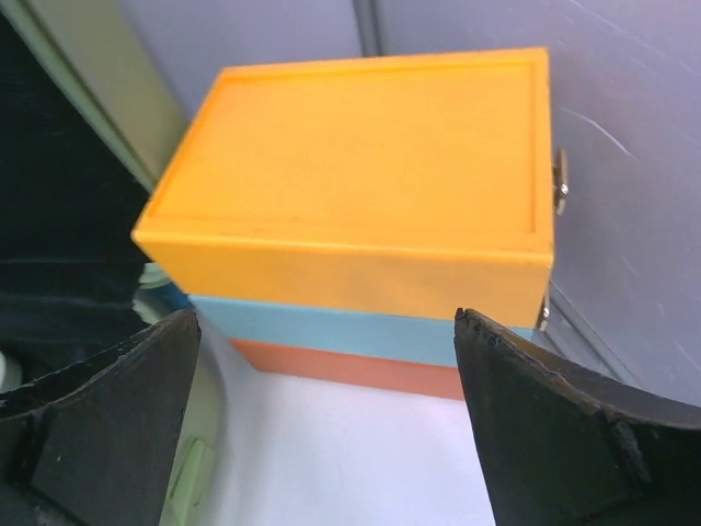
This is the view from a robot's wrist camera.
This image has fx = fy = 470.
<question>Which is closer to where the photo was taken from, pixel (307, 420) or pixel (152, 89)?</question>
<answer>pixel (152, 89)</answer>
<question>Which is closer to where the photo was taken from, pixel (653, 152) or pixel (677, 438)?</question>
<answer>pixel (677, 438)</answer>
<question>Which is closer to where the photo was taken from, pixel (501, 406) or pixel (318, 186)?</question>
<answer>pixel (501, 406)</answer>
<question>Estimate the camera's range to pixel (151, 189).</question>
<answer>29.3 cm</answer>
<question>Determine the distance from pixel (151, 189) to pixel (307, 420).</question>
<answer>24.2 cm</answer>
